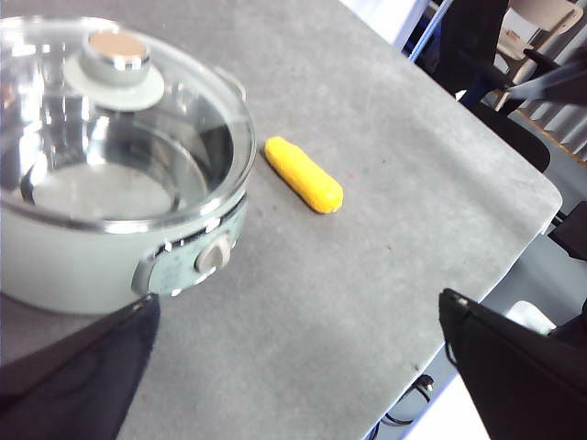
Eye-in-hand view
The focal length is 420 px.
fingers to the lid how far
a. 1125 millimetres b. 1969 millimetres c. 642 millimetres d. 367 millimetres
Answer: d. 367 millimetres
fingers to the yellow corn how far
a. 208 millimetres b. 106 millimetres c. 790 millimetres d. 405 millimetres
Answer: d. 405 millimetres
